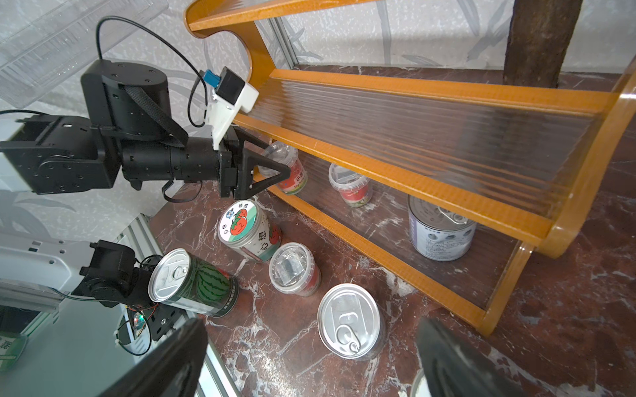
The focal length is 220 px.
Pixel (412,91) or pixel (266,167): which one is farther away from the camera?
Pixel (266,167).
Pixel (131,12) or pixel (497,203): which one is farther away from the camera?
Pixel (131,12).
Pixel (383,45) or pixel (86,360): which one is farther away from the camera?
Pixel (383,45).
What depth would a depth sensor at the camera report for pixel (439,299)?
Approx. 270mm.
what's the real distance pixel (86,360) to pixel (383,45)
Approx. 977mm.
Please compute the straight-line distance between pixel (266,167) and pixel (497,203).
Approx. 261mm.
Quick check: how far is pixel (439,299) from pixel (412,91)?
Approx. 240mm.
